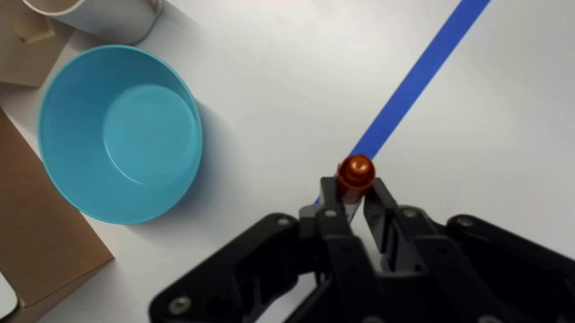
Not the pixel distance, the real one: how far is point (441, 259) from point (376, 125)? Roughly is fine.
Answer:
27 cm
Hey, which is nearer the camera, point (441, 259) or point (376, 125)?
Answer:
point (441, 259)
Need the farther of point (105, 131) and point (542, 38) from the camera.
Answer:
point (105, 131)
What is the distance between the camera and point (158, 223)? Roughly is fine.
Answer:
40 cm
